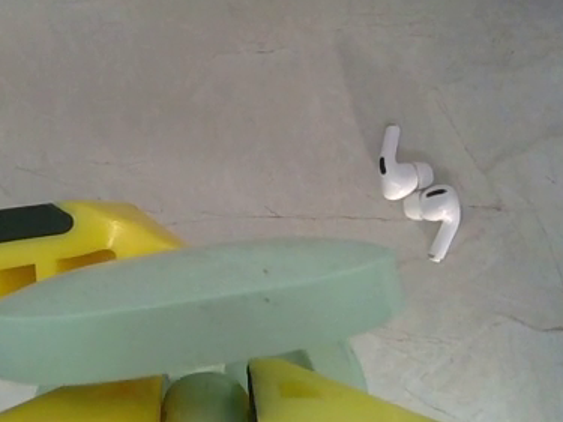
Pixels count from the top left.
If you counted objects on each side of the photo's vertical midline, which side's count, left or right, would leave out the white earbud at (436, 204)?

Left.

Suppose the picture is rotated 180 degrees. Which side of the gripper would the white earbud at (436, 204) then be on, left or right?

Left.

